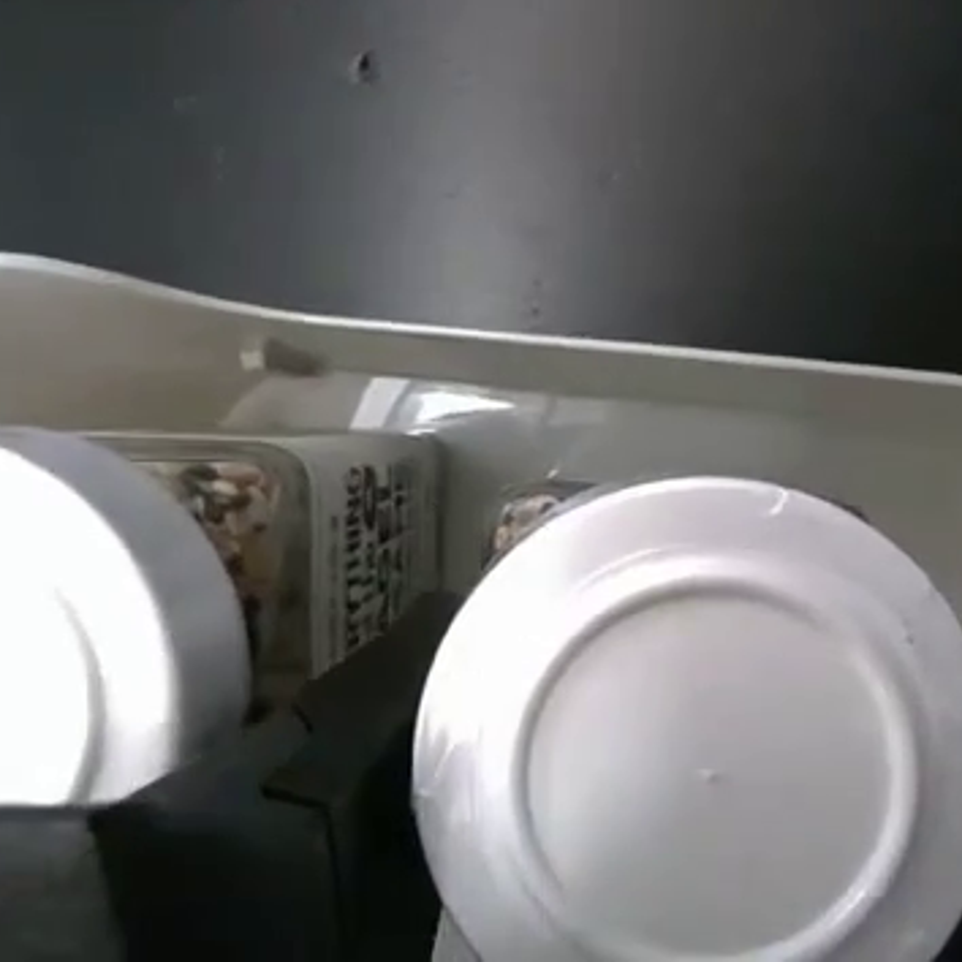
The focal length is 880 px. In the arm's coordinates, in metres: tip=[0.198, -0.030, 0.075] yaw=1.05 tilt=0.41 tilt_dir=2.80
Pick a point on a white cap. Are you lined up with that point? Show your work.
White cap: at (707, 748)
Going straight down, the gripper lands at: (654, 634)
Gap right in the image ≈ 0.004 m
Gap up in the image ≈ -0.003 m
Image right, in the arm's axes = (cos(yaw), sin(yaw)) = (cos(1.05), sin(1.05)) = (0.498, 0.867)
Image up, in the arm's axes = (-sin(yaw), cos(yaw)) = (-0.867, 0.498)
Move = gap right · image right + gap up · image up = 0.004 · (0.498, 0.867) + (-0.003) · (-0.867, 0.498) = (0.005, 0.002) m
Goal = tip + move = (0.198, -0.030) + (0.005, 0.002) = (0.203, -0.028) m
Distance to move = √(0.005² + 0.002²) = 0.005 m
Lined up (within 0.02 m)? 0.005 < 0.02, so yes
